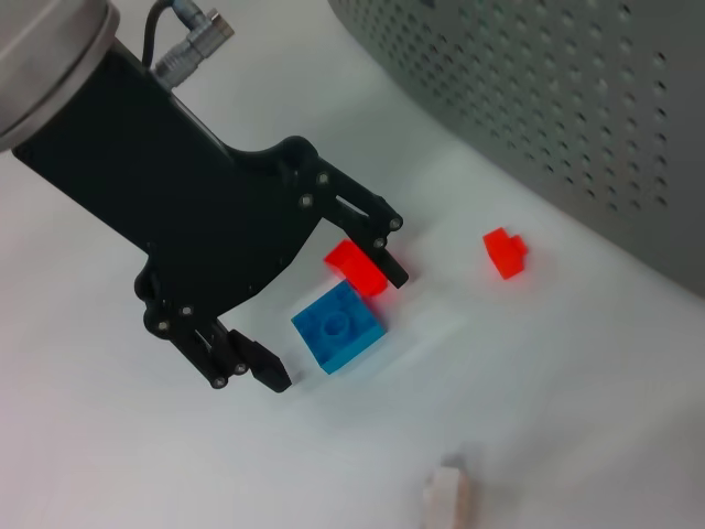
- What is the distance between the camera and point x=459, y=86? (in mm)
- 280 mm
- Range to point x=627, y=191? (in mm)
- 226 mm
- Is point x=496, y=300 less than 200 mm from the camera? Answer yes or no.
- No
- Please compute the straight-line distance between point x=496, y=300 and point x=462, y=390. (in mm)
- 43 mm
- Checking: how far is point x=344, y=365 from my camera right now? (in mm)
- 300 mm
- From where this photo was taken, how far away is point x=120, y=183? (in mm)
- 207 mm
